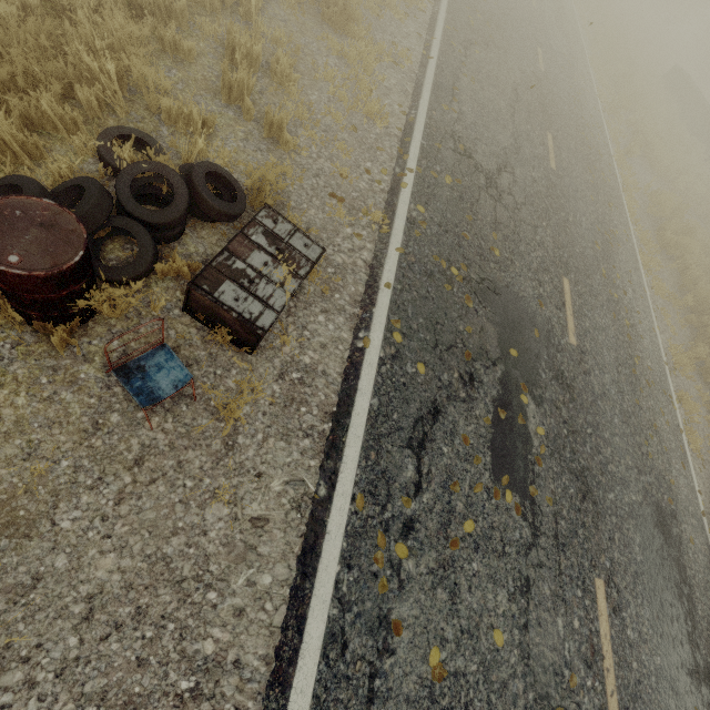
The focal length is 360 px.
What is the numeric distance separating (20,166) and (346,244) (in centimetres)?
329

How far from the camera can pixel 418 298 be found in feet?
15.6

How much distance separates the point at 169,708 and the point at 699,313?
576 inches

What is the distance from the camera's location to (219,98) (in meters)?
4.55

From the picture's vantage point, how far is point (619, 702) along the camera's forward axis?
3.91 meters

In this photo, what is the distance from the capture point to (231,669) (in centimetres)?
262

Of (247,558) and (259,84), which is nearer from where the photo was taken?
(247,558)

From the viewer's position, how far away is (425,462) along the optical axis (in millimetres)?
3871

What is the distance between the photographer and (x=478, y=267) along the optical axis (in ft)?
18.4

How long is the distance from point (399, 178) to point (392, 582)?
5.45 meters

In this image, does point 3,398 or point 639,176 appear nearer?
point 3,398

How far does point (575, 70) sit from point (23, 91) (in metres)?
16.8

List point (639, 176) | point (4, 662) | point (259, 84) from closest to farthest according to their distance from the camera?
point (4, 662)
point (259, 84)
point (639, 176)

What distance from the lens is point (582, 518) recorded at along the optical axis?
467 cm

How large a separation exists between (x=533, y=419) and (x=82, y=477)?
197 inches

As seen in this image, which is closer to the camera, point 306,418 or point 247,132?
point 306,418

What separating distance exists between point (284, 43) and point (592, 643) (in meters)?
9.06

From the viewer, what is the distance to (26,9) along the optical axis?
3703mm

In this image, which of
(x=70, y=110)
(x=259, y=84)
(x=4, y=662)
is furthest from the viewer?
(x=259, y=84)

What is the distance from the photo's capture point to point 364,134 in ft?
19.0

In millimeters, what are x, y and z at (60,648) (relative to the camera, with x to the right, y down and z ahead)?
(-1888, 1881, 2275)

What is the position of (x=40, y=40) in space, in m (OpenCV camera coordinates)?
(-2.88, -2.88, 3.25)

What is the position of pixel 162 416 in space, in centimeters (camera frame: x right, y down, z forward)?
(-163, 52, 300)
